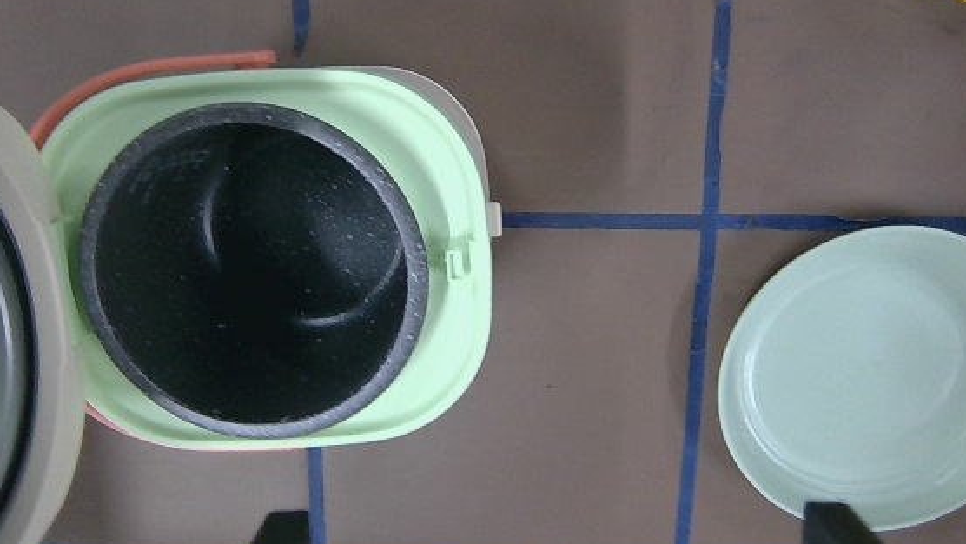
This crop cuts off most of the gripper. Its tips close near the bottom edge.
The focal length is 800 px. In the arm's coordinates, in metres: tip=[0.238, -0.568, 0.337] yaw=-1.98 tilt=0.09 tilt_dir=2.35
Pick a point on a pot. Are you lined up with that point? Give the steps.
Pot: pixel (245, 268)
Where the gripper would land: (532, 228)
Error right in the image ≈ -0.153 m
Error up in the image ≈ -0.007 m
Image right, in the arm's axes = (cos(yaw), sin(yaw)) = (cos(-1.98), sin(-1.98)) = (-0.398, -0.917)
Image up, in the arm's axes = (-sin(yaw), cos(yaw)) = (0.917, -0.398)
Move = error right · image right + error up · image up = -0.153 · (-0.398, -0.917) + (-0.007) · (0.917, -0.398) = (0.054, 0.143) m
Target = tip + move = (0.238, -0.568) + (0.054, 0.143) = (0.292, -0.425) m
Distance to move = √(0.054² + 0.143²) = 0.153 m
Lined up (within 0.02 m)? 0.153 ≥ 0.02, so no
